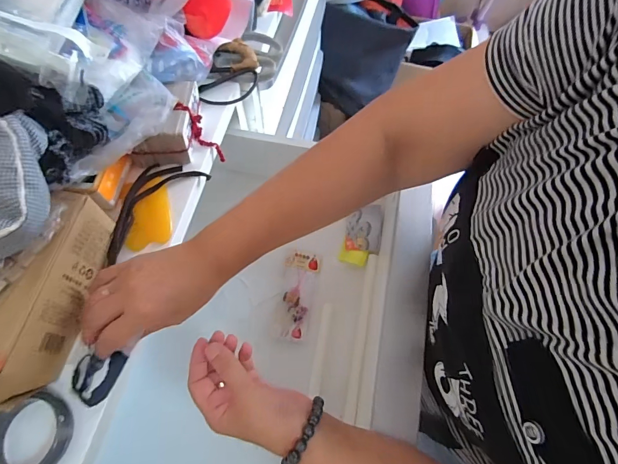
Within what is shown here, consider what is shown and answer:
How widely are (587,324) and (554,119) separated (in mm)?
128

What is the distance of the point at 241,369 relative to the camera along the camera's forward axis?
0.33 m

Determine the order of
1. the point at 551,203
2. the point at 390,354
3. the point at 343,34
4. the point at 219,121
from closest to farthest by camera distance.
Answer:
the point at 551,203
the point at 390,354
the point at 219,121
the point at 343,34

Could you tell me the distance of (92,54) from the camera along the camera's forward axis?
1.120 ft

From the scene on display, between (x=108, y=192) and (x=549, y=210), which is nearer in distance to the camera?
(x=549, y=210)

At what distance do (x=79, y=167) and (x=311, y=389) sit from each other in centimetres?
37.2

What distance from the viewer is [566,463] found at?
268mm

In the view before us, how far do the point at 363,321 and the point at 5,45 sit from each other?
0.50 metres

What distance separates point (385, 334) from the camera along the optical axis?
0.41 metres

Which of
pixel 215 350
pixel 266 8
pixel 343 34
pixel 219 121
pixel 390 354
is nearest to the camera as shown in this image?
pixel 215 350

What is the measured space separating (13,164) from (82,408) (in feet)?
0.73

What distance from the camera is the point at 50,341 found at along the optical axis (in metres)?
0.32

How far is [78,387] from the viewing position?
0.34m

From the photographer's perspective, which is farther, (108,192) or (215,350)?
(108,192)

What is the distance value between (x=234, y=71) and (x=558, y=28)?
15.38 inches

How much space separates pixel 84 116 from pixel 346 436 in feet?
1.25

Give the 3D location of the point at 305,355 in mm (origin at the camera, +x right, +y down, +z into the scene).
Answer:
(-5, 170, 504)

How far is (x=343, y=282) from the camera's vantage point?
1.857 feet

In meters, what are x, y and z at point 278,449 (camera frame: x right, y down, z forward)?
(-0.026, 0.186, 0.312)

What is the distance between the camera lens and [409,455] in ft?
1.06

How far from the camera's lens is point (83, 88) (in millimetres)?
338

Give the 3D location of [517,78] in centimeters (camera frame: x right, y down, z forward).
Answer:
(14.2, -10.5, 25.4)

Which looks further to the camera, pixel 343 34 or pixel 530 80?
pixel 343 34
